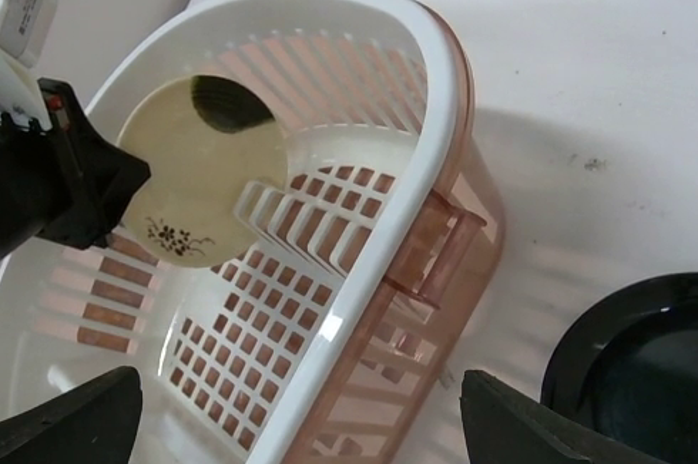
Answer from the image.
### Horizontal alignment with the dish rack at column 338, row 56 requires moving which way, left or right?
From what I can see, right.

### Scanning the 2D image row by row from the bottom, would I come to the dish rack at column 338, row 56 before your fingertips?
No.

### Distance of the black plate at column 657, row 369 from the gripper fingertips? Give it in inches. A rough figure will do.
Roughly 10 in.

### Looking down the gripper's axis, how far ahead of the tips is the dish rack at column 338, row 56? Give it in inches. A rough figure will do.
It's 11 in.

